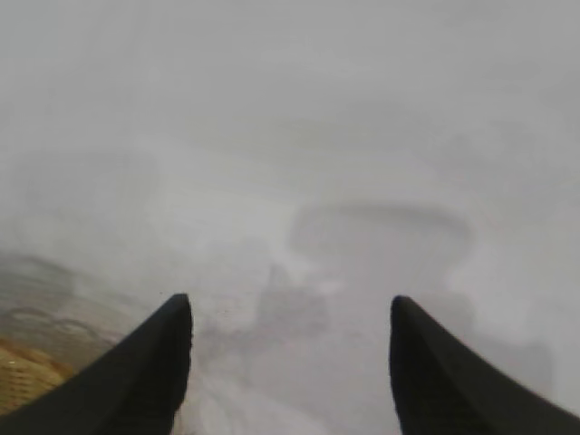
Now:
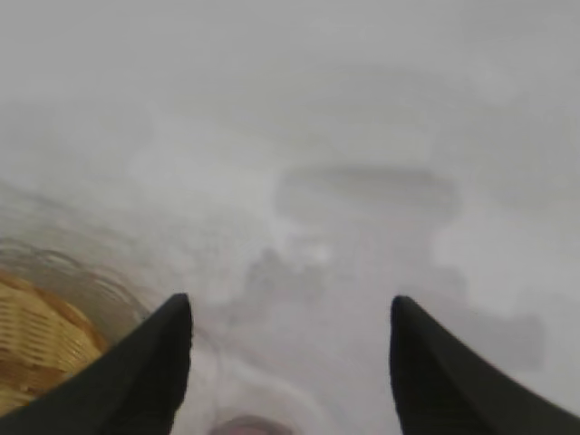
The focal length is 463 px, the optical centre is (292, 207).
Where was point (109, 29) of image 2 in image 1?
[94, 106]
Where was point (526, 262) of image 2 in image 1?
[551, 311]
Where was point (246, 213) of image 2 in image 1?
[245, 281]
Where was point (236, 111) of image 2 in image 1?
[226, 176]
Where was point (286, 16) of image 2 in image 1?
[269, 76]
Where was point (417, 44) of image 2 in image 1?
[405, 91]
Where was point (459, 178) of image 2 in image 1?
[466, 225]
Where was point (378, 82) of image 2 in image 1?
[369, 132]
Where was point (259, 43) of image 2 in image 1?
[244, 105]
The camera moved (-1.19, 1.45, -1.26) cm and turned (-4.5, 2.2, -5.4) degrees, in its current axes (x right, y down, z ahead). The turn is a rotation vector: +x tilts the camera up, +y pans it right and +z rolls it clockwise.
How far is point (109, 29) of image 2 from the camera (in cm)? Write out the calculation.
Same point in image 1: (94, 106)
Lens distortion: small
With the camera's turn undone = (94, 106) rotated by (4.5, -2.2, 5.4) degrees = (81, 45)
Parallax in x = 81 - 109 = -28 px
Pixels from centre = 81 - 292 = -211 px
Depth = (focal length * move right - pixels from centre * move ahead) / parallax = (463 * (-1.19) - (-211) * (-1.26)) / (-28) = (-550.97 - 265.86) / (-28) = -816.83 / (-28) = 29.2 cm
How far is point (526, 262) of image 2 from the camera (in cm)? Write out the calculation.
Same point in image 1: (551, 311)
Lens distortion: small
With the camera's turn undone = (551, 311) rotated by (4.5, -2.2, 5.4) degrees = (515, 294)
Parallax in y = 294 - 262 = 32 px
Pixels from centre = 294 - 207 = 87 px
Depth = (focal length * move down - pixels from centre * move ahead) / parallax = (463 * 1.45 - 87 * (-1.26)) / 32 = (671.35 - (-109.62)) / 32 = 780.97 / 32 = 24.4 cm
